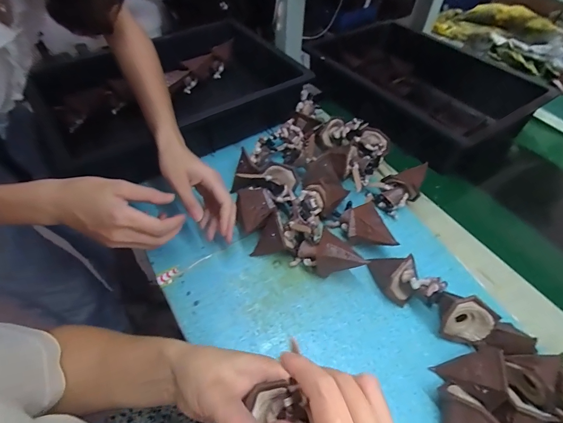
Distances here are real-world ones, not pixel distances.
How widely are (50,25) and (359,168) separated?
43.8 cm

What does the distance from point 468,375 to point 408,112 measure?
51.0 centimetres

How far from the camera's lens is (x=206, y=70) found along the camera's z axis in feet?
2.44

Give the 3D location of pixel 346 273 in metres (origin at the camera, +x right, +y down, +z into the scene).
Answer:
(0.093, 0.090, 0.472)

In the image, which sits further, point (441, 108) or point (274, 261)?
point (441, 108)

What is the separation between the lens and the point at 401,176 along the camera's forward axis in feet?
1.74

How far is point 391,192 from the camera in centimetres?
52.9

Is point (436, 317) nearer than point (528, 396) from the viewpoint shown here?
No

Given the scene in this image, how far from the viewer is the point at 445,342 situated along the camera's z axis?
1.352 feet

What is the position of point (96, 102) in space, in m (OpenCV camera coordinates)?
(-0.368, -0.218, 0.656)

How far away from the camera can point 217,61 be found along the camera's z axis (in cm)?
74.3

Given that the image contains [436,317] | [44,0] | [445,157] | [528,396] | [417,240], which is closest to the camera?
[44,0]

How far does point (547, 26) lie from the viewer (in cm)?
101.7

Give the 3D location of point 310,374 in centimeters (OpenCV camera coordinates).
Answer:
(1.7, 9.7, 19.5)

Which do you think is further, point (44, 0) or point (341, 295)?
point (341, 295)

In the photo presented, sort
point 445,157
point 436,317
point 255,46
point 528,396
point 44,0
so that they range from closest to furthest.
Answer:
1. point 44,0
2. point 528,396
3. point 436,317
4. point 445,157
5. point 255,46

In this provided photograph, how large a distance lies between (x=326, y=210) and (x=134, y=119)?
421 millimetres

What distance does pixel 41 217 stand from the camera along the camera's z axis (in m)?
0.34

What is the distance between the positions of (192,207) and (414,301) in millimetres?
321

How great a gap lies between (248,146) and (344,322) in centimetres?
38.5

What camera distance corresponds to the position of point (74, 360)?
33.1cm

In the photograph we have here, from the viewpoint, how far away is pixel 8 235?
0.60m

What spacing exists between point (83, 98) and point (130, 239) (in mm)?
448
